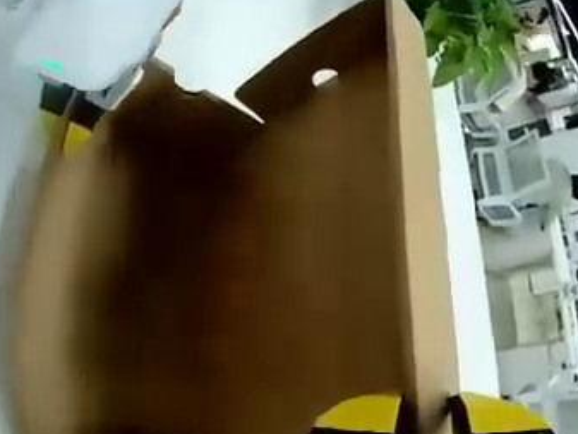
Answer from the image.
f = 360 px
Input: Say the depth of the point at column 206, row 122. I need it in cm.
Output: 29.6 cm
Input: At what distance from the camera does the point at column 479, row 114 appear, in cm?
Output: 249.1 cm
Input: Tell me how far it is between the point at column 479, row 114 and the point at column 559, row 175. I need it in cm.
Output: 81.6 cm
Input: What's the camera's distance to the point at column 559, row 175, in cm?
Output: 214.3 cm
